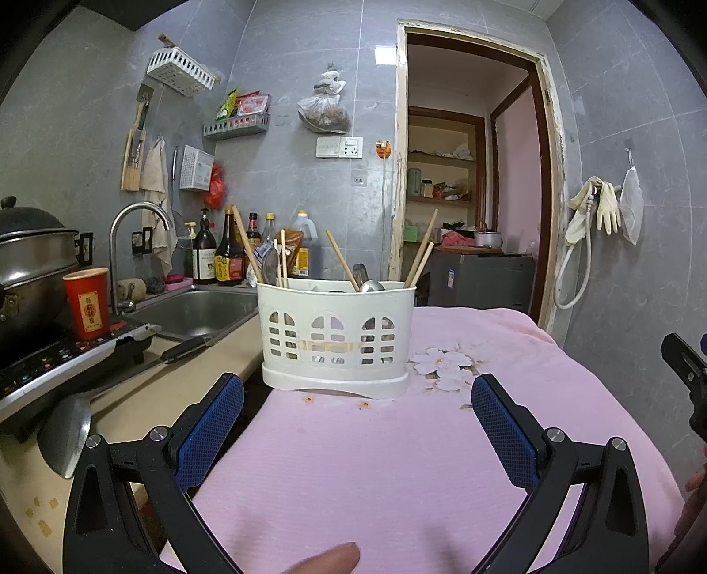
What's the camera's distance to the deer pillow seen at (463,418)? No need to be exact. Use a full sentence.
No deer pillow in view, so I can't say.

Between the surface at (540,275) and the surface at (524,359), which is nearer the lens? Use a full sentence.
In this photo, of the surface at (524,359) and the surface at (540,275), the one closer to the camera is the surface at (524,359).

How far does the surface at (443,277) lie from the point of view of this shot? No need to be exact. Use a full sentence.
The surface at (443,277) sits 61 inches from the camera.

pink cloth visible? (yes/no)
yes

